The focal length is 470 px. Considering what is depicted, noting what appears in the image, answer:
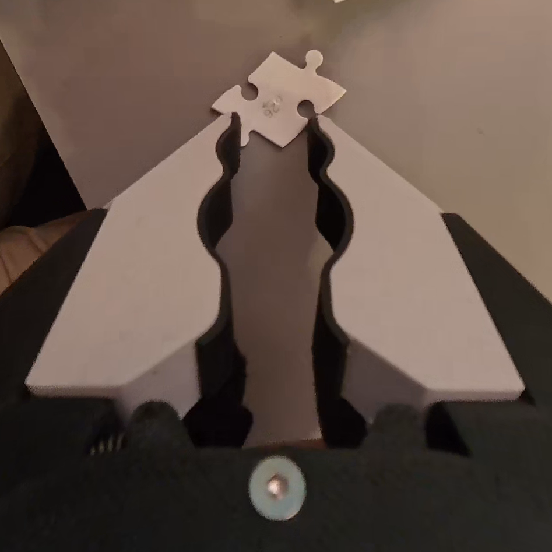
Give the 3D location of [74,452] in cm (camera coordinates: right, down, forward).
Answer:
(-2.4, 1.9, 6.3)

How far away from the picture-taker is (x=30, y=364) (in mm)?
70

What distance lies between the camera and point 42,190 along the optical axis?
0.29 metres

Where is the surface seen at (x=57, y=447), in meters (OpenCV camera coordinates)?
(-0.026, 0.019, 0.063)

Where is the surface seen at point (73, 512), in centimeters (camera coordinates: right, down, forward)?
(-2.1, 2.2, 5.5)

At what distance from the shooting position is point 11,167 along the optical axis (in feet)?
0.88

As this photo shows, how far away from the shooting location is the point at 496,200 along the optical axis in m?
0.15

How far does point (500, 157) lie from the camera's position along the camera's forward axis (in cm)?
14.9

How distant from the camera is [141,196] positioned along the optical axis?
0.10 m

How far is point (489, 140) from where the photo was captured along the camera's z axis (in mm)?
148

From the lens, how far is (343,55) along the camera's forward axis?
142mm

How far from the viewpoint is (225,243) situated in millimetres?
157
